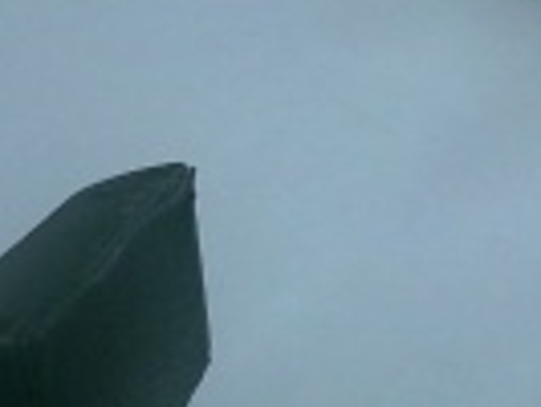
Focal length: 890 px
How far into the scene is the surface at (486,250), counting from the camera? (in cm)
26.1 cm.
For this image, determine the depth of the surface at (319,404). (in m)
0.229 m.
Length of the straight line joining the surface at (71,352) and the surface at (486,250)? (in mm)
202 mm.
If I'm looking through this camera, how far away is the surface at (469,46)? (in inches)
13.2 in.
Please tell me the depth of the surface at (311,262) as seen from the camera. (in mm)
263 mm.
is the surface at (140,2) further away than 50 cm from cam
Nope.
